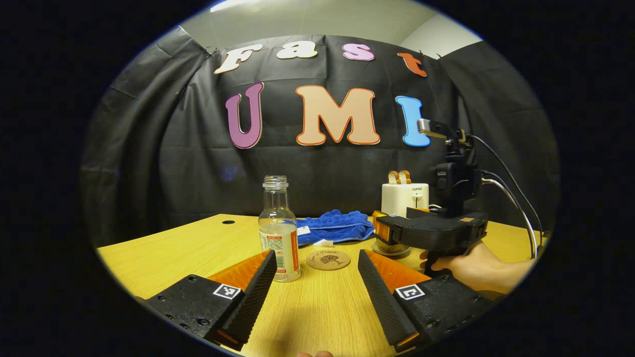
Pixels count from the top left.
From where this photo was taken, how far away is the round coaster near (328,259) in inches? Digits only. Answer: 11.9
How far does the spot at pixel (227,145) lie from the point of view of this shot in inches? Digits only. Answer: 25.8
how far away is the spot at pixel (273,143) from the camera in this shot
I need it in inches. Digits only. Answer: 25.2
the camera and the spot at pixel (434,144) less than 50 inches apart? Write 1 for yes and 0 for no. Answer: 1
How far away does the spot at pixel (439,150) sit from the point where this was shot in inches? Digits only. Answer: 23.7
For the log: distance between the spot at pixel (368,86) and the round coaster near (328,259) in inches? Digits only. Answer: 30.6
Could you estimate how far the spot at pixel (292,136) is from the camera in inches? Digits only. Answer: 24.9
